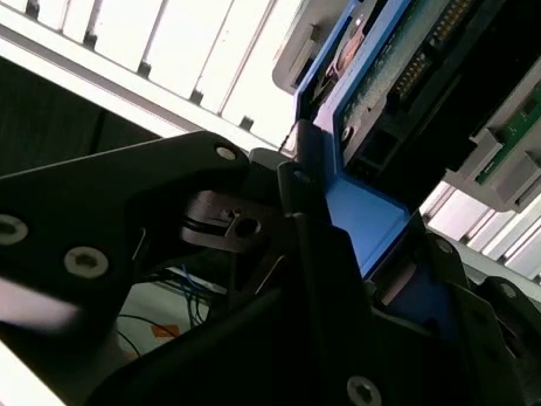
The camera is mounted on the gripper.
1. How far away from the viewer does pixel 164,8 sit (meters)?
0.307 meters
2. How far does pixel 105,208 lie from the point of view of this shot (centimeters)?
8.1 centimeters
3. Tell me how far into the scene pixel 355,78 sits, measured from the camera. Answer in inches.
6.0 inches
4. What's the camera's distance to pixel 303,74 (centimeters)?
30.5 centimeters
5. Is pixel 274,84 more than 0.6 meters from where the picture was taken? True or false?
false
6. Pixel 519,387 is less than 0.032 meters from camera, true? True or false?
false
